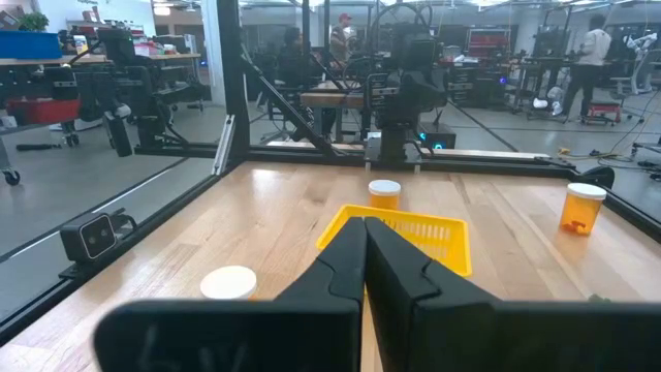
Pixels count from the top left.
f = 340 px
For the gripper to line up with the round white cap @ [228, 283], what vertical move in the gripper's frame is needed? Roughly is fine. Answer: 12 cm down relative to the gripper axis.
If the gripper moves 50 cm in the direction it points, is it still short of the yellow basket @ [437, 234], or not? Write 1 for yes and 0 for no. Answer: 0
The gripper must shift which way to line up with the round white cap @ [228, 283], left or right? Answer: From what I can see, left.
Which direction, left or right, aligns the end effector with the yellow basket? Answer: My answer: right.
Let me know the depth of the round white cap @ [228, 283]. Roughly is fine. Answer: Estimated at 28 cm.
